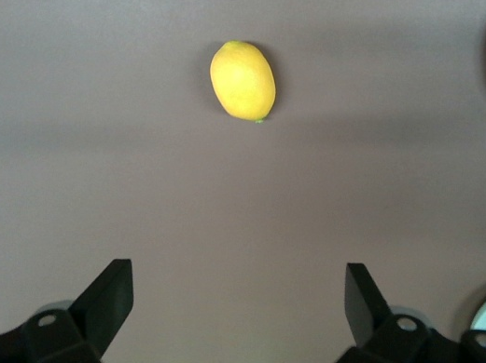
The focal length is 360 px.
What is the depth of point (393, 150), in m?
0.438
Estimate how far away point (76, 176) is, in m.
0.453
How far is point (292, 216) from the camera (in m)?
0.469
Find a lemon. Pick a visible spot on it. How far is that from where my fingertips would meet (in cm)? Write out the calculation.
Where the fingertips would meet: at (239, 280), depth ≈ 16.4 cm
Lemon: at (242, 74), depth ≈ 35.2 cm
Forward = object depth − fingertip depth = 35.2 − 16.4 = 18.8 cm
Right of the fingertips ≈ -0.9 cm
Down from the fingertips ≈ -12.9 cm
Total distance = √(forward² + right² + down²) = √(18.8² + (-0.9)² + (-12.9)²) = 22.8 cm
